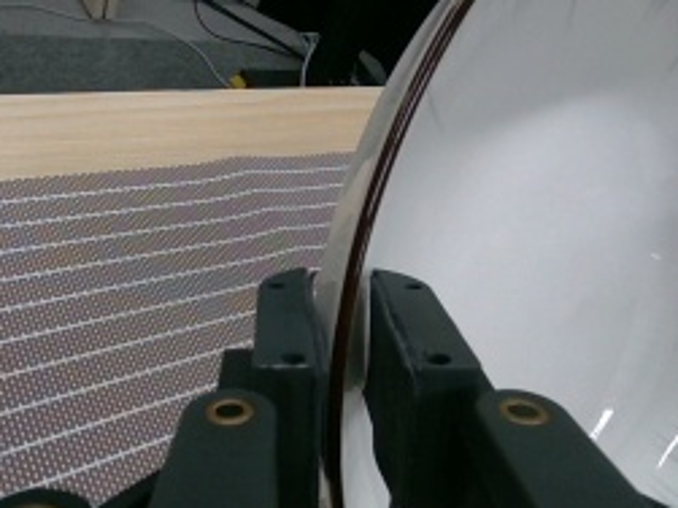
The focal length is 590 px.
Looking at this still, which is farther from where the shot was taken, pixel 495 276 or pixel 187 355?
pixel 187 355

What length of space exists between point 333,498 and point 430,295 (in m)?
0.036

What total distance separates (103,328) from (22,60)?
1.319 metres

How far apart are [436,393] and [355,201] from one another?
0.032 m

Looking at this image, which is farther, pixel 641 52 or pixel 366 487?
pixel 641 52

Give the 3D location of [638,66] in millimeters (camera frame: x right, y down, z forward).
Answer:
(79, -50, 164)

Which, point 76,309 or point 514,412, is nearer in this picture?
point 514,412

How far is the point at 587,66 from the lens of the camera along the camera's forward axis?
0.154m

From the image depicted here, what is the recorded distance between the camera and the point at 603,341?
0.189 meters

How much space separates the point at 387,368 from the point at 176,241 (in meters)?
0.187

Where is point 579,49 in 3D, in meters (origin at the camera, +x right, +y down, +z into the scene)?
(0.057, -0.049, 0.147)

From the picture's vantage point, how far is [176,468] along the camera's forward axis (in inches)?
2.30

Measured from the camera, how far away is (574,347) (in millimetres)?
185

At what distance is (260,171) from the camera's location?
31.2 centimetres

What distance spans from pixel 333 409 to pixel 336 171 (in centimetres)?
26.5

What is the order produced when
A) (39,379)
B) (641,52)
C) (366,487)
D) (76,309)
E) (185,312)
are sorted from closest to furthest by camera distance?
1. (366,487)
2. (641,52)
3. (39,379)
4. (76,309)
5. (185,312)

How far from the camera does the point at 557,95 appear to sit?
0.154 m

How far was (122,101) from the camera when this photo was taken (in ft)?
0.996

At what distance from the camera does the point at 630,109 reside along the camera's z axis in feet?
0.565

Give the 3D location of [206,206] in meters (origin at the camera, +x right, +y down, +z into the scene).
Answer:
(-0.064, -0.022, 0.277)

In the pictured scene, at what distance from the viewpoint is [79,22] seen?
145.8 centimetres

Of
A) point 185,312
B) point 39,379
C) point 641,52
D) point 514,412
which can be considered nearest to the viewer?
point 514,412

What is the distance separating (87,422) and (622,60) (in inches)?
7.48
